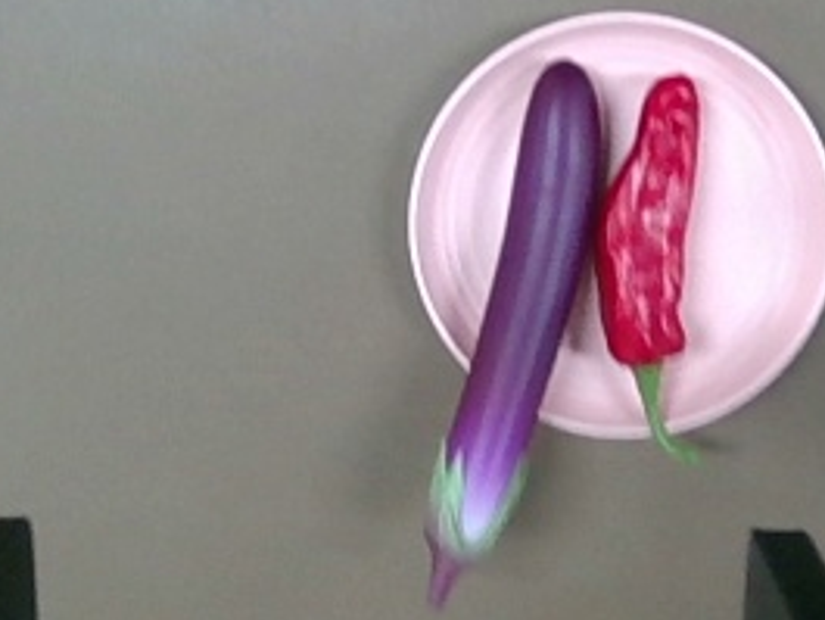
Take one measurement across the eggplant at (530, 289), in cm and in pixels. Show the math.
Real size ≈ 22.7 cm
Edge pixels: (458, 573), (585, 75)
Size in pixels = √((585 - 458)² + (573 - 75)²) = 514 px
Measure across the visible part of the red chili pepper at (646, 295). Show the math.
Real size ≈ 14.9 cm
Edge pixels: (645, 412), (648, 91)
Size in pixels = √((648 - 645)² + (412 - 91)²) = 321 px
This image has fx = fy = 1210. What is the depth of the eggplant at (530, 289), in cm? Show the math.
Depth = focal length · real size / size in pixels = 1210 · 22.7 / 514 = 53.4 cm
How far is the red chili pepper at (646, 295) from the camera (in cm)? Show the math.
Depth = focal length · real size / size in pixels = 1210 · 14.9 / 321 = 56.2 cm
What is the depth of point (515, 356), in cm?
52.9
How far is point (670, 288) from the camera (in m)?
0.542
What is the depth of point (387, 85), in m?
0.591
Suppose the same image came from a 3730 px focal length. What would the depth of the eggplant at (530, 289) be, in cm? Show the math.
Depth = focal length · real size / size in pixels = 3730 · 22.7 / 514 = 164.7 cm
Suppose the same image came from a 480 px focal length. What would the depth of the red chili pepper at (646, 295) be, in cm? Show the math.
Depth = focal length · real size / size in pixels = 480 · 14.9 / 321 = 22.3 cm
